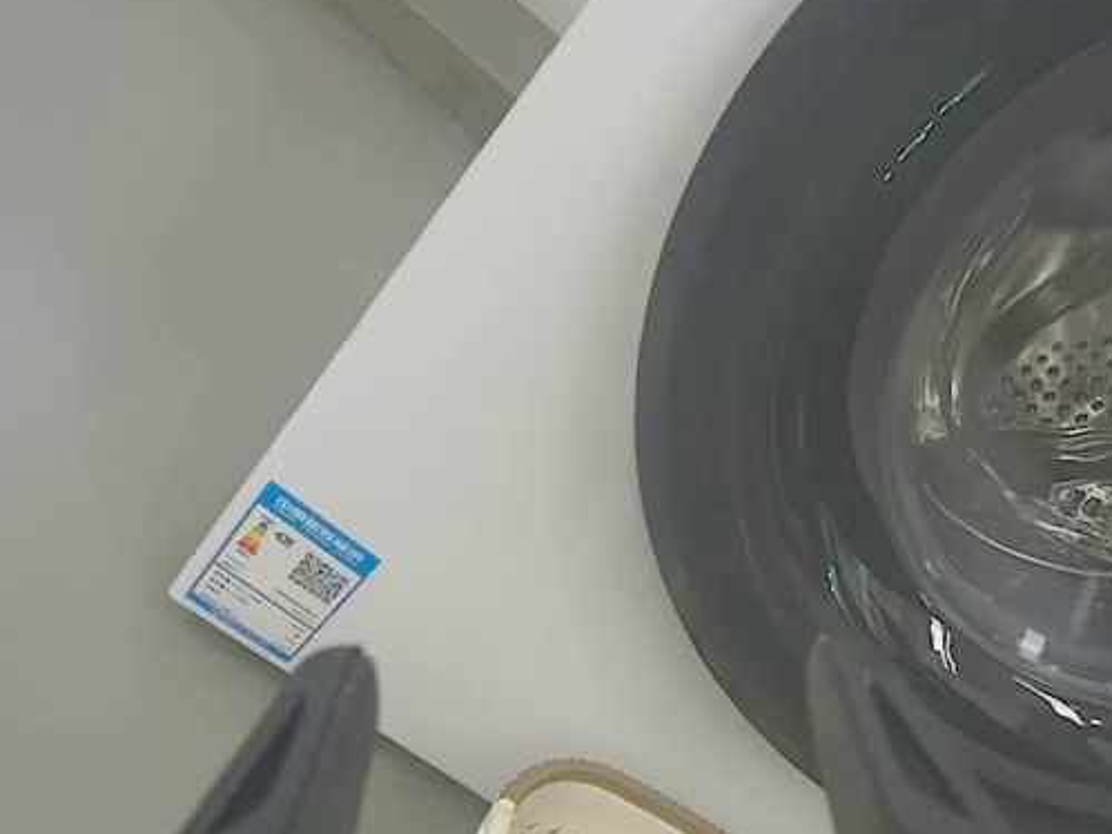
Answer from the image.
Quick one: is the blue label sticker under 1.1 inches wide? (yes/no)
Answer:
No.
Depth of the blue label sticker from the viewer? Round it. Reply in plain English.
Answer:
The camera depth at the blue label sticker is 22 inches.
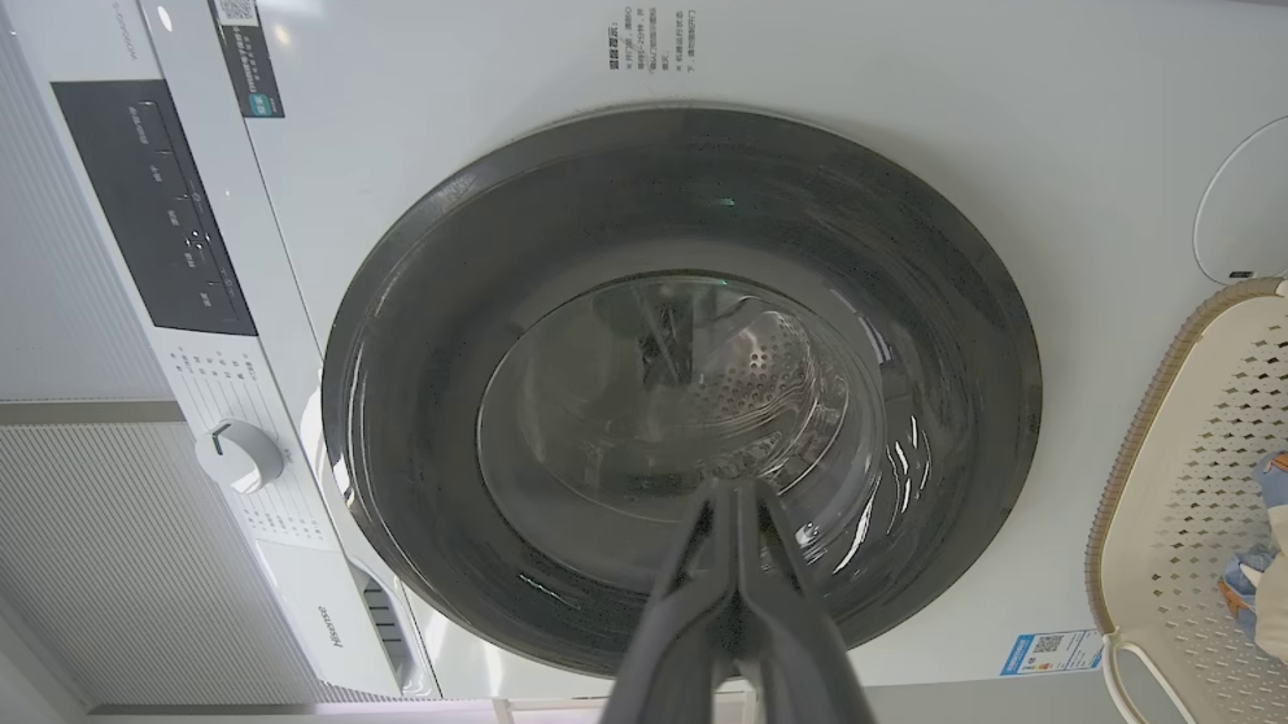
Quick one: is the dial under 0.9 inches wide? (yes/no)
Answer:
No.
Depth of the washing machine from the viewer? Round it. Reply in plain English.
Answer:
The camera depth at the washing machine is 14 inches.
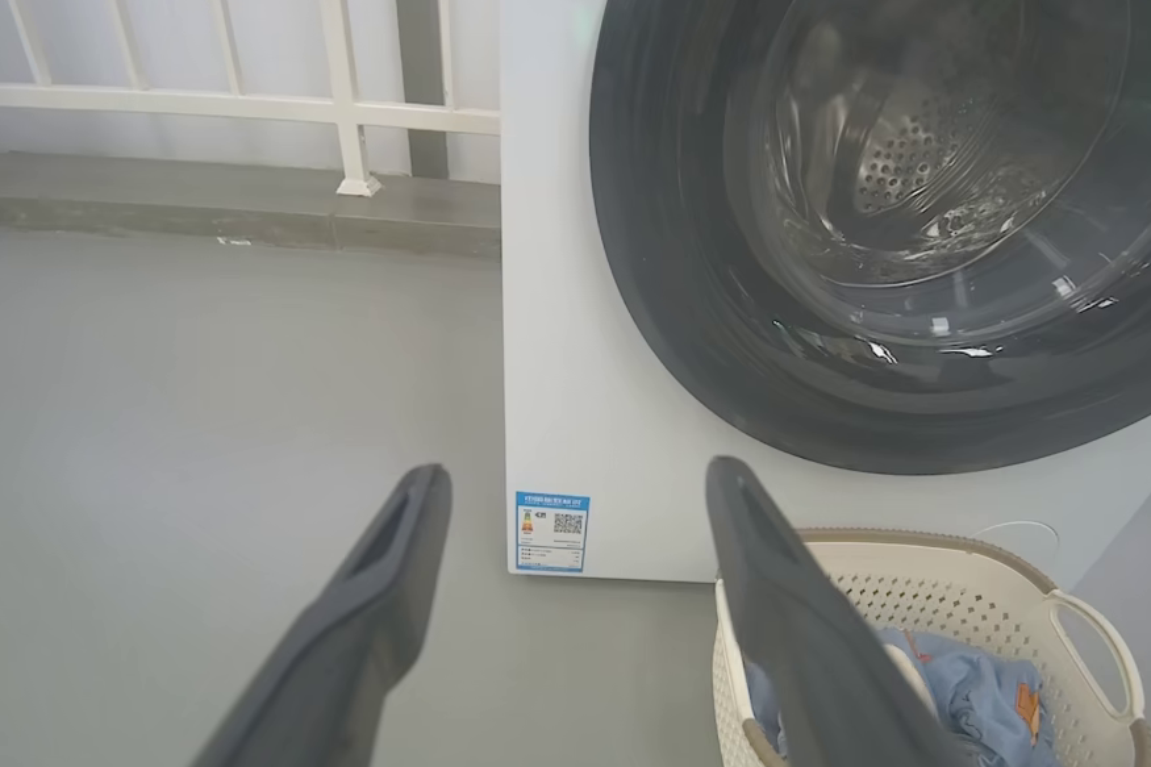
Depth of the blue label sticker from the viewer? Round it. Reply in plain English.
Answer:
The camera depth at the blue label sticker is 23 inches.
